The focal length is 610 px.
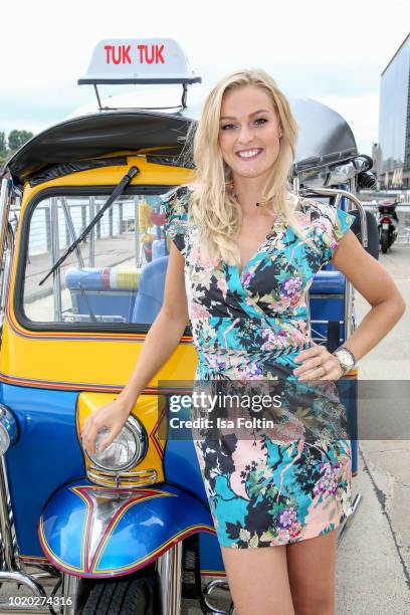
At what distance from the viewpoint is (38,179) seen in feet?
8.62

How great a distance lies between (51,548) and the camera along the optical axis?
2.00 meters

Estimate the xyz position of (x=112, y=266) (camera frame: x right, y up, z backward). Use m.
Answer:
(-0.45, 0.20, -2.94)

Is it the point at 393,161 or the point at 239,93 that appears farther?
the point at 393,161

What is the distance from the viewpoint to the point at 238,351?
172cm

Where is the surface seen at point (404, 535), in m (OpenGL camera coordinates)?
(1.18, -1.34, -3.60)

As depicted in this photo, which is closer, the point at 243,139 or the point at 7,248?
the point at 243,139

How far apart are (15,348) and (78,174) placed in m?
0.77

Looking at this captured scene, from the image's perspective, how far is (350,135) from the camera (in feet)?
16.1

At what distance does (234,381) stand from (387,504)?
2.68 m

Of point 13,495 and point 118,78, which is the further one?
point 118,78

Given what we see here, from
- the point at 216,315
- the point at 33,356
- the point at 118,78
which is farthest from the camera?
the point at 118,78

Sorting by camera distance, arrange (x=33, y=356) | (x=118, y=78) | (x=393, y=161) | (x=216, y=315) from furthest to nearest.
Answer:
(x=393, y=161) → (x=118, y=78) → (x=33, y=356) → (x=216, y=315)

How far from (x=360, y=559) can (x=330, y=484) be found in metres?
1.88

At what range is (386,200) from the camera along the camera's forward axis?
55.2 ft

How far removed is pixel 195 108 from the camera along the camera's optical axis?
3.35 metres

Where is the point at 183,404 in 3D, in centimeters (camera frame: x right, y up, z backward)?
(-8, -37, -233)

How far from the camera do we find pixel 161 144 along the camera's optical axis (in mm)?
2355

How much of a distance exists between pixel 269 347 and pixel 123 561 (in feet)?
2.74

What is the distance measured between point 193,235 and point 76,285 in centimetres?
123

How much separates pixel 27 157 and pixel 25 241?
39cm

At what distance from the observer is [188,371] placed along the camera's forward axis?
7.79 feet

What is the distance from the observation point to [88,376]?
2371mm
